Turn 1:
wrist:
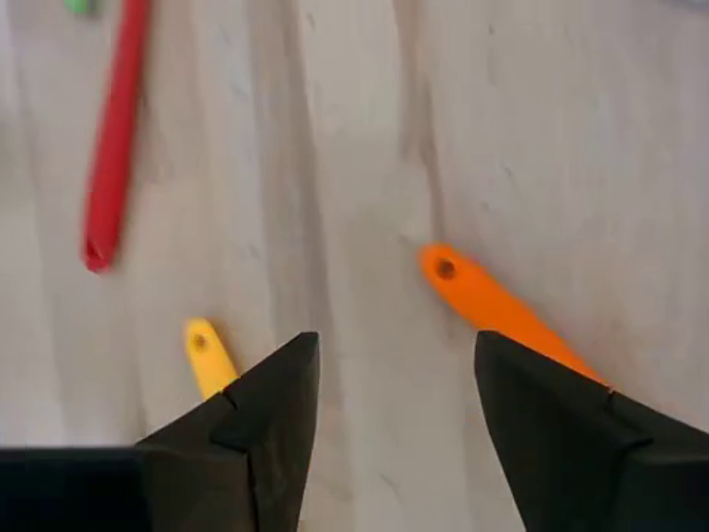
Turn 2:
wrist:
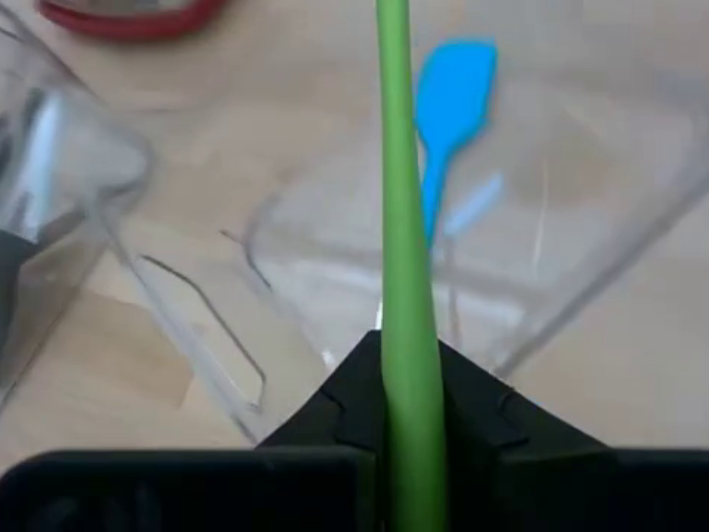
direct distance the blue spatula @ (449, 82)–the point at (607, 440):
7.8 inches.
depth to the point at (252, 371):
10.4 inches.
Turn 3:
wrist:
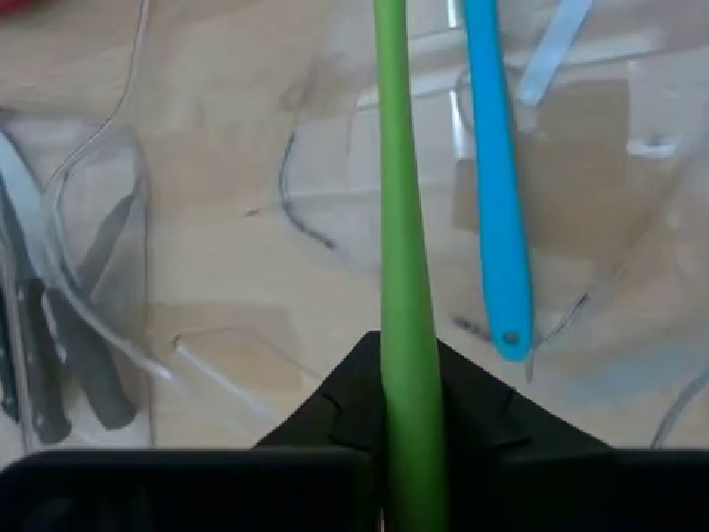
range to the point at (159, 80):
9.4 inches.
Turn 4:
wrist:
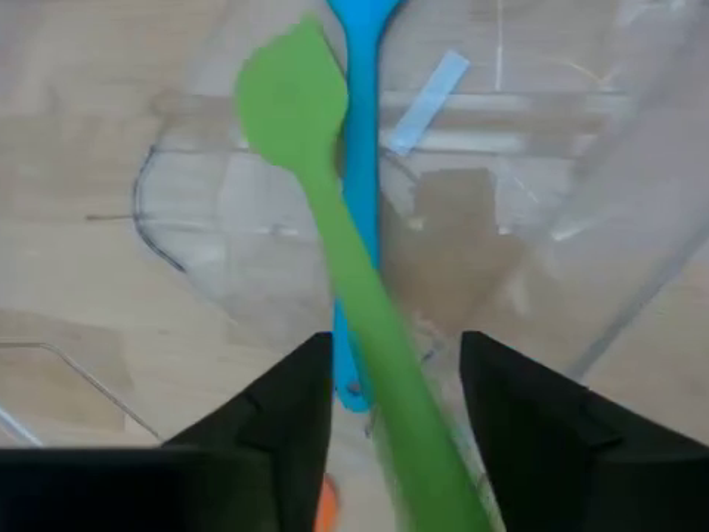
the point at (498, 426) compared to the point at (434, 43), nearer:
The point at (498, 426).
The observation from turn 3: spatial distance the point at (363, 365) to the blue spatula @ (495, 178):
4.7 inches.
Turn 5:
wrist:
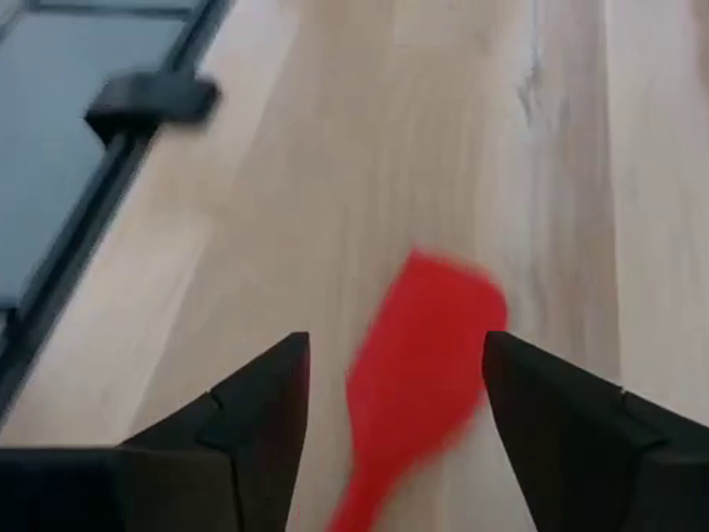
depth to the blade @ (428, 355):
5.5 inches.
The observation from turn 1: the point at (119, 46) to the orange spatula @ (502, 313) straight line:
7.7 inches.
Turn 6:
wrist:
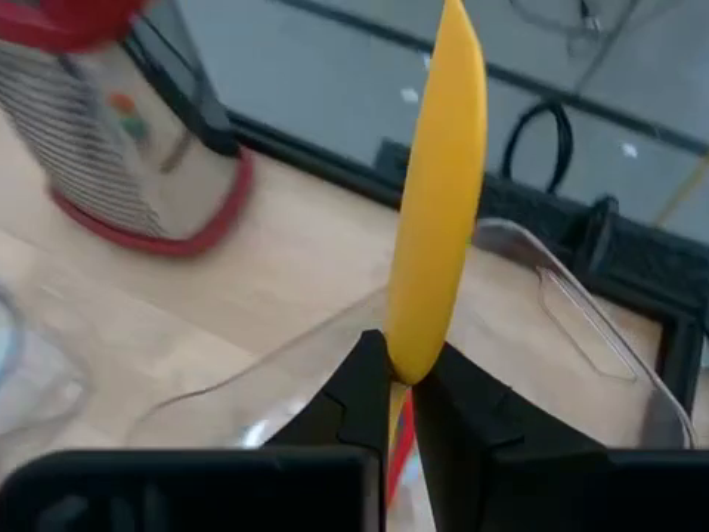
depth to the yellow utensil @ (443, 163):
2.8 inches.
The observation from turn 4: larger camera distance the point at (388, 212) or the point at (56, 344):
The point at (56, 344).
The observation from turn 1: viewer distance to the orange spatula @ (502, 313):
6.9 inches.
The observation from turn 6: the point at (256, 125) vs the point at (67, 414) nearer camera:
The point at (67, 414).
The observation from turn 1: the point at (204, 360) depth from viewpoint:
8.1 inches.
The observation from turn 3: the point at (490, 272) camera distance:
7.4 inches.
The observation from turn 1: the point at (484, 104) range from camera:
7.1 inches.
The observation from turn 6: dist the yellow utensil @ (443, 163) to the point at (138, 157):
10.6 inches.
